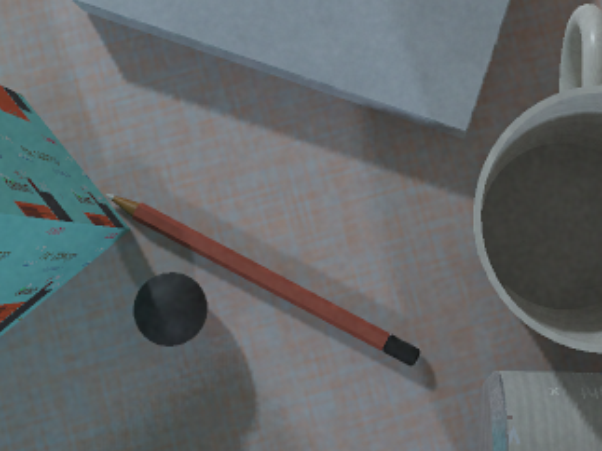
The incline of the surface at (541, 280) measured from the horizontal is 0 deg.
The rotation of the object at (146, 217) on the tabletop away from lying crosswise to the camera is 28 deg.
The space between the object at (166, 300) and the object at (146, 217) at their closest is 0.4 inches.
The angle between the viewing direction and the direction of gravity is 4 deg.
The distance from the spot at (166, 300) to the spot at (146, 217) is 1.6 inches.
